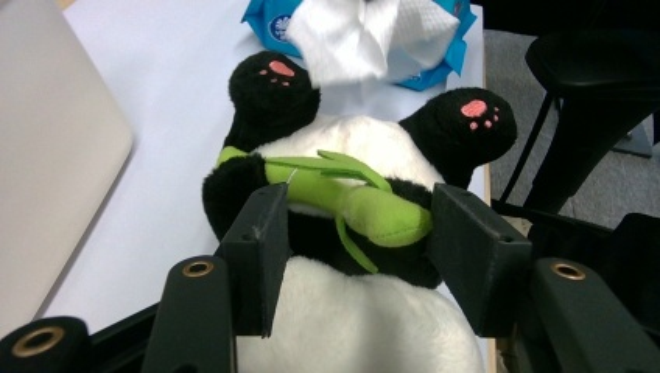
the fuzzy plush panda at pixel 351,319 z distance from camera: 10 centimetres
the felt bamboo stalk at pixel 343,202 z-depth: 12 centimetres
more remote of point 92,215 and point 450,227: point 92,215
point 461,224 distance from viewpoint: 8 centimetres
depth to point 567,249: 37 centimetres
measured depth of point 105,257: 25 centimetres
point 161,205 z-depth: 27 centimetres
